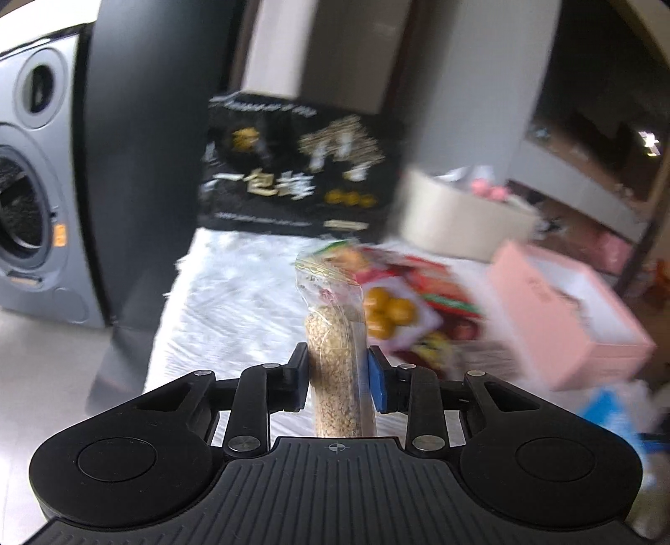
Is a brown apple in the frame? no
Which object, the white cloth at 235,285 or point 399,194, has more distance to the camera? point 399,194
